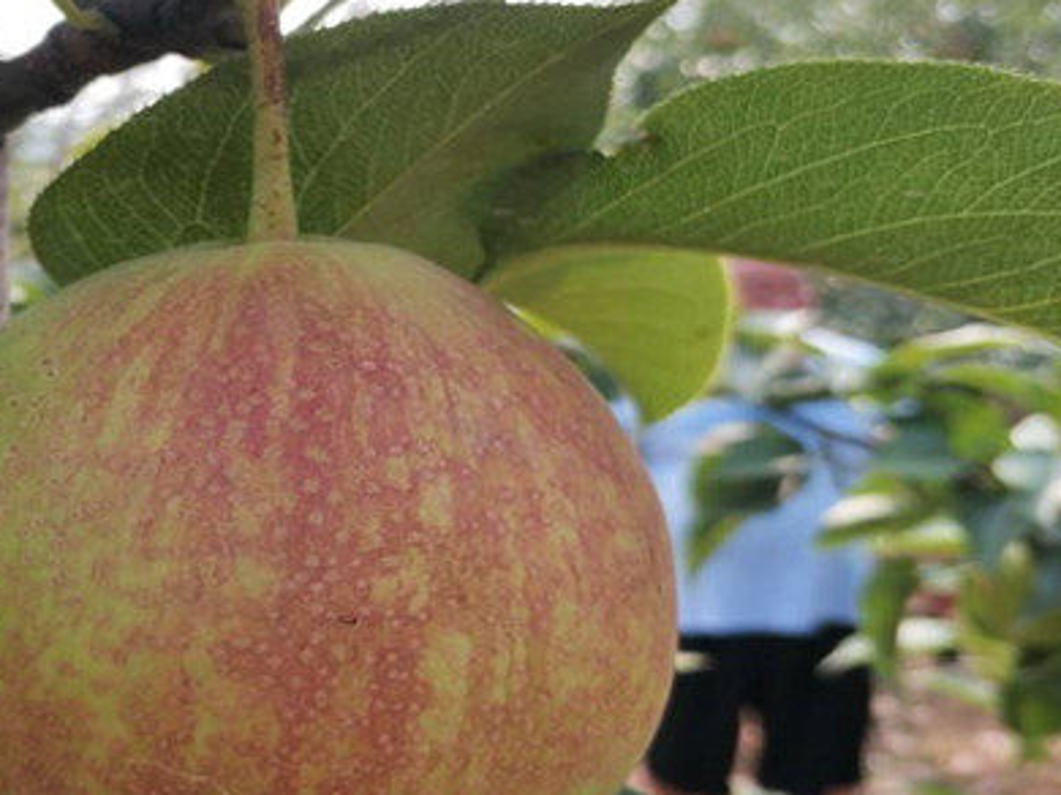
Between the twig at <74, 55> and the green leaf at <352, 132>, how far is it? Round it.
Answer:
3 cm
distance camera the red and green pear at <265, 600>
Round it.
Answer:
27 cm
